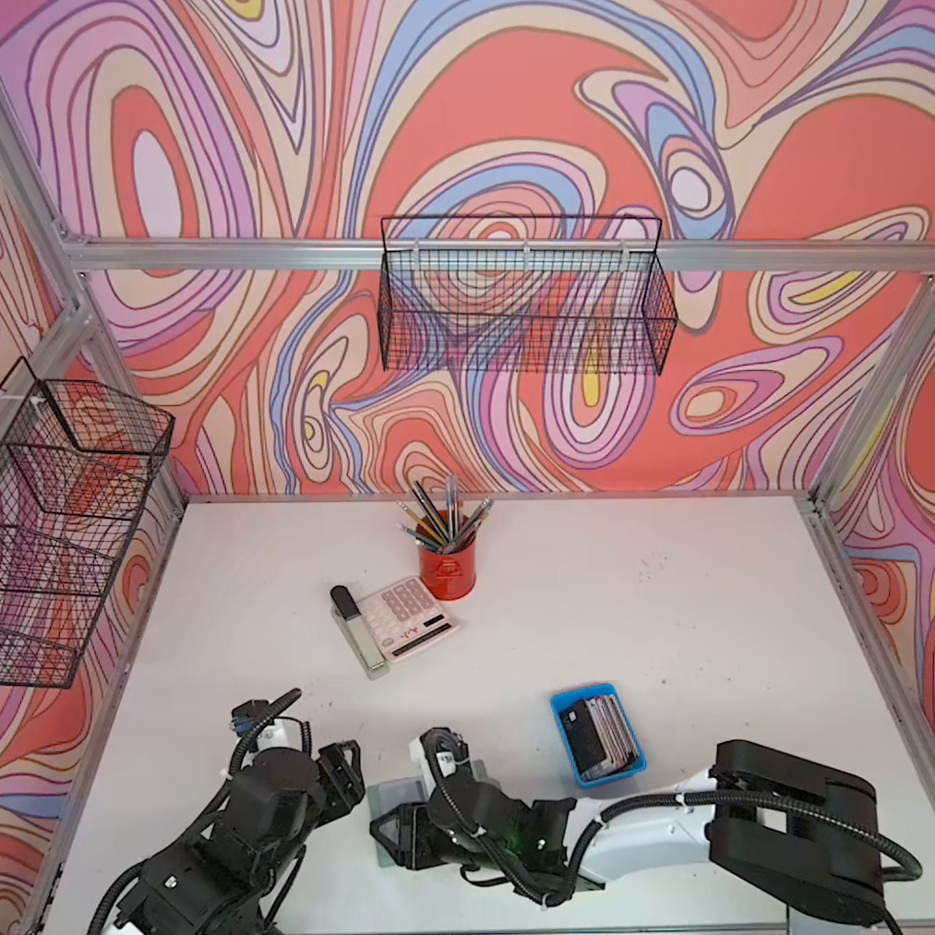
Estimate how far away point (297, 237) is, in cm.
92.8
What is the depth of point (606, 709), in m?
0.926
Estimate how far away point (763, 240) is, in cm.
94.6
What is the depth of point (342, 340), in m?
1.050
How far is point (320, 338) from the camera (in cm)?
104.9
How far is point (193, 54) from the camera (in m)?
0.776
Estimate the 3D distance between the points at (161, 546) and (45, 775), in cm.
45.6
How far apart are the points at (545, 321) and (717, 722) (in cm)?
64.8
